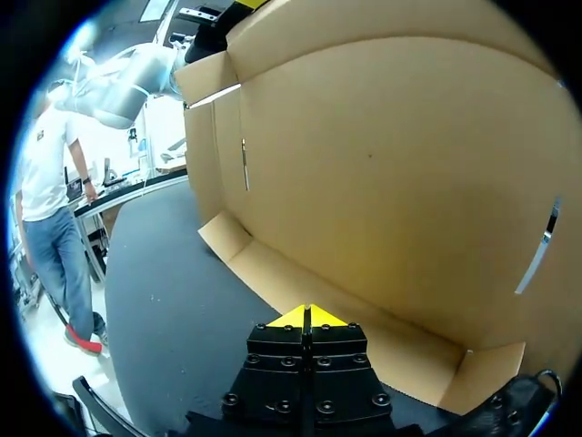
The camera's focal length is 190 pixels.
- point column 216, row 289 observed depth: 13.4cm
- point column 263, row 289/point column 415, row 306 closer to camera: point column 415, row 306
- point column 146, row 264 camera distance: 14.9cm
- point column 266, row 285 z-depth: 14.2cm
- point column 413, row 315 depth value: 10.0cm
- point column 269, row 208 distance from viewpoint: 15.6cm
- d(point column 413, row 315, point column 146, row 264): 24.1cm
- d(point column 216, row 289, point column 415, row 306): 14.1cm
